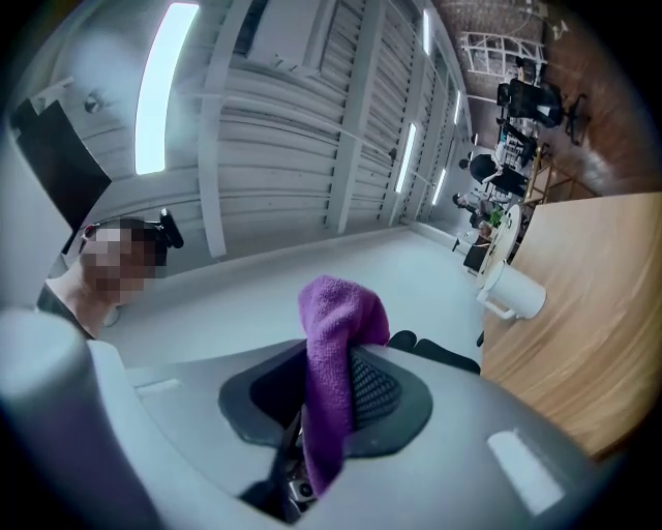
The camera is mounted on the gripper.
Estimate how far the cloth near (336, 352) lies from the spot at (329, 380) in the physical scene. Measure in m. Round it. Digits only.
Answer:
0.02
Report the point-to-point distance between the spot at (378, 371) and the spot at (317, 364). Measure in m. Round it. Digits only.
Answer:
0.04
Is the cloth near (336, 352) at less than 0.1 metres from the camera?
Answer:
yep
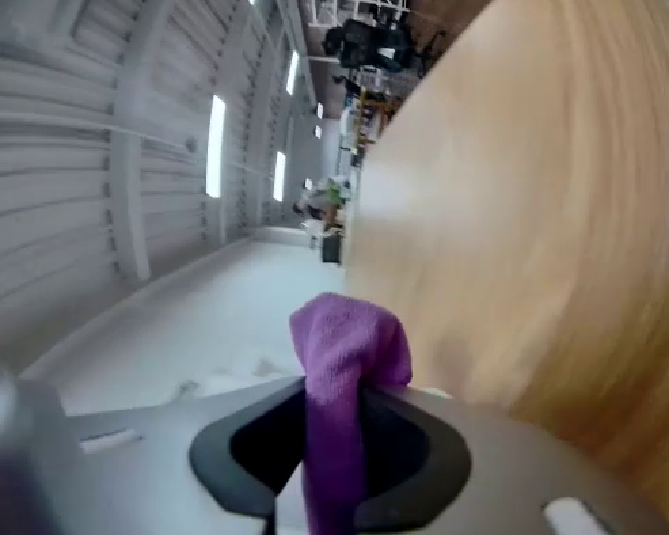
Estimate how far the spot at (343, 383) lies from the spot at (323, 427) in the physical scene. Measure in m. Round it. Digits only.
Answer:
0.02
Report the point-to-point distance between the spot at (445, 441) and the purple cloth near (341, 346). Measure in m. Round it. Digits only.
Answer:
0.06
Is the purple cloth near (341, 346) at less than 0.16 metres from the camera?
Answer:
yep
